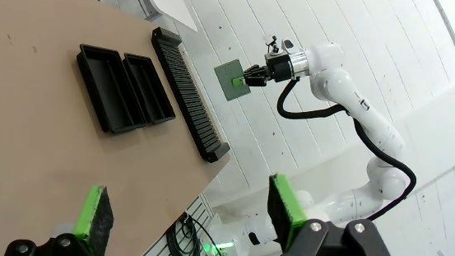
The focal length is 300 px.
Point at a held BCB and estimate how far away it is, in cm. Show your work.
Pixel: (229, 78)
Edges: (225, 62), (239, 96)
Size in the image = √((239 − 225)² + (96 − 62)²) = 37 px
True size ≈ 11.0 cm
Distance from the camera = focal length × true size ÷ size in the image = 300 × 11.0 ÷ 37 = 89.2 cm
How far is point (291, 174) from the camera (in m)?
1.980
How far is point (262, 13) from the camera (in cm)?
208.6
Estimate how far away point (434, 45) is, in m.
1.653
